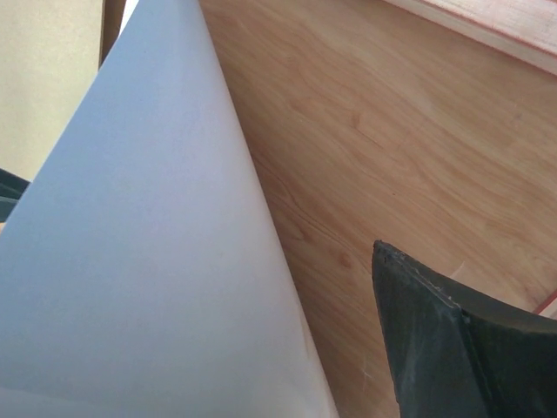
- After a 10 cm push forward along its pointing axis, is the end effector still shy of the board located at 431,148?
- no
- Relative to the hand, does the board located at 431,148 fall on the left or right?
- right
